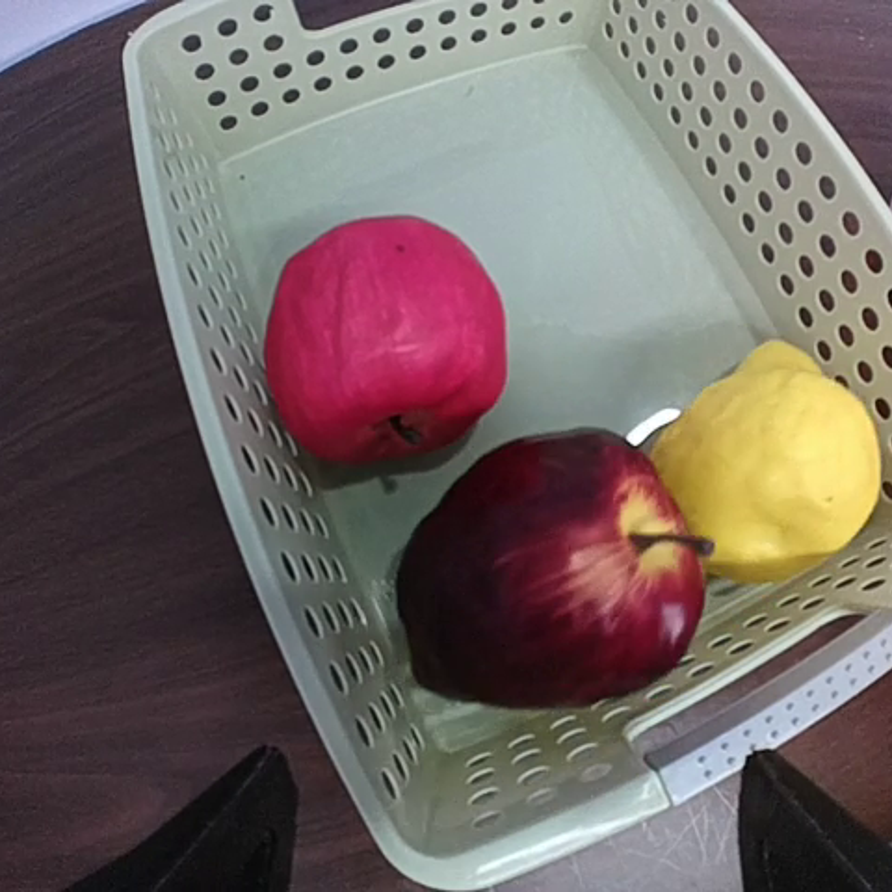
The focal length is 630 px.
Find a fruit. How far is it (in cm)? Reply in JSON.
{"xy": [385, 352], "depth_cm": 15.6}
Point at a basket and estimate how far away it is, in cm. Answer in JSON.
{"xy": [666, 212], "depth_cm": 24.7}
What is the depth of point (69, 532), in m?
0.210
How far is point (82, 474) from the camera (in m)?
0.215
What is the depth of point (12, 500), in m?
0.211
